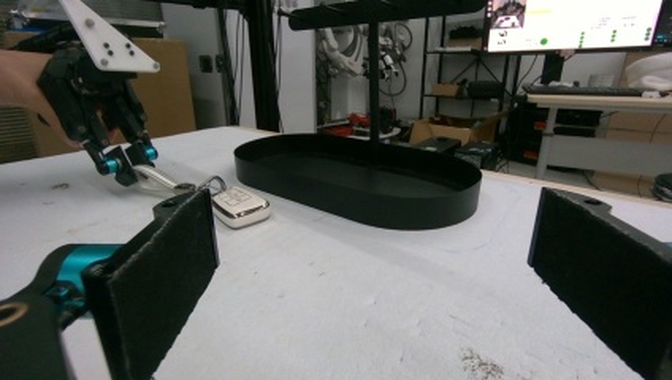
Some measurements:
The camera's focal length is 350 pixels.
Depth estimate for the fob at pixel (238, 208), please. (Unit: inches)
11.7 inches

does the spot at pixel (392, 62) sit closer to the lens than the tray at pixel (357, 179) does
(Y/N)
N

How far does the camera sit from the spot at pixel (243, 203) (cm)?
30.4 centimetres

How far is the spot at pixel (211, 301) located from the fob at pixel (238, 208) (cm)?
10.6 centimetres

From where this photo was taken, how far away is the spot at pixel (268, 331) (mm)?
181 millimetres

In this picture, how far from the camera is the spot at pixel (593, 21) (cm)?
136.1 centimetres

